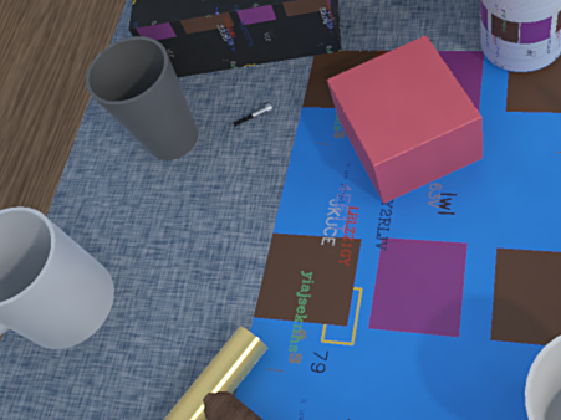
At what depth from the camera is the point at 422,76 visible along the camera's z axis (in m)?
0.553

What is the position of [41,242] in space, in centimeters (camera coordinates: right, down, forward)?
(-19.5, 2.7, 59.3)

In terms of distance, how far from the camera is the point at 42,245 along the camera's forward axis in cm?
59.6

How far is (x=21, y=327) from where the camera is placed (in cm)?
54.3

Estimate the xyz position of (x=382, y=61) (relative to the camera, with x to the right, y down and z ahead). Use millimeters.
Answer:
(85, -123, 571)

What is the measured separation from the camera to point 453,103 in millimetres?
532

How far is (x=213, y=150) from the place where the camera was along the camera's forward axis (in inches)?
25.49

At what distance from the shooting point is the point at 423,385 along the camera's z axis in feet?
1.614

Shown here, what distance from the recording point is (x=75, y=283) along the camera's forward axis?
0.545 metres

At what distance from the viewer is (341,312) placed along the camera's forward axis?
1.759ft

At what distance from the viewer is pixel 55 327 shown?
55.3cm
